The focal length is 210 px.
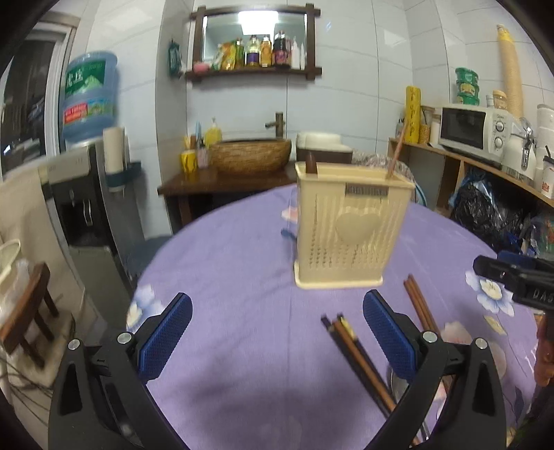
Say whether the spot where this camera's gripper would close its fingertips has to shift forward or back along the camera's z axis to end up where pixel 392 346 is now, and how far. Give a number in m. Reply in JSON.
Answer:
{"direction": "back", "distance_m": 0.062}

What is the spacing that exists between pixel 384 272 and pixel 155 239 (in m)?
0.937

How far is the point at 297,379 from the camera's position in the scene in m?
0.167

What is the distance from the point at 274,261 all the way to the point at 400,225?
195mm

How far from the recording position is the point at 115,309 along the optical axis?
0.775 metres

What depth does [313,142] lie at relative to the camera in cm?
73.3

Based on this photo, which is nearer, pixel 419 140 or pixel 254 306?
pixel 254 306

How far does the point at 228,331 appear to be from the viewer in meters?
0.216

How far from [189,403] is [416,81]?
1.744m

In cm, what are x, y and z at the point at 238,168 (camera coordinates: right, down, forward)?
(-15.8, -25.6, 82.1)

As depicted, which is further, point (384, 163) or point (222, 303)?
point (384, 163)

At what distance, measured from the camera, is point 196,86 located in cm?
95.1

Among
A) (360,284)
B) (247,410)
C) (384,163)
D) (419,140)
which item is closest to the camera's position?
(247,410)

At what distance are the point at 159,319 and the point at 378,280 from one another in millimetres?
288

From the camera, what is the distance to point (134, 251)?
0.788 meters

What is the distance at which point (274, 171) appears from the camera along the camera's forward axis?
0.888 m

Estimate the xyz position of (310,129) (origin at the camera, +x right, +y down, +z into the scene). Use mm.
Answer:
(197, -601, 1135)

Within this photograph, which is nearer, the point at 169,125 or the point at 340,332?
the point at 340,332

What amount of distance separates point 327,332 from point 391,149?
4.491 feet

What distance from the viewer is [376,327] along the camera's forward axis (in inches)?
3.41

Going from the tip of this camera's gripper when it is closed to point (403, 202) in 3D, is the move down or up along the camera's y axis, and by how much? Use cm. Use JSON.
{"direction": "up", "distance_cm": 7.0}

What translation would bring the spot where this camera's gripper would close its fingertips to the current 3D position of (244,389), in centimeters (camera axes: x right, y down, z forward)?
(-3.0, 11.1, 2.5)

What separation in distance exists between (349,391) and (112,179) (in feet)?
2.828

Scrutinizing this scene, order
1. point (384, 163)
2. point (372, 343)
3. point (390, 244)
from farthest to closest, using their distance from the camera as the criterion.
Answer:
point (384, 163), point (390, 244), point (372, 343)

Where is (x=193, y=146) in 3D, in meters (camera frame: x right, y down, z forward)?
(-0.472, -0.485, 1.062)

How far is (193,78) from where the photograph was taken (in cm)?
89.4

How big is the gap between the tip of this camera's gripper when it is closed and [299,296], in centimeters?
14.9
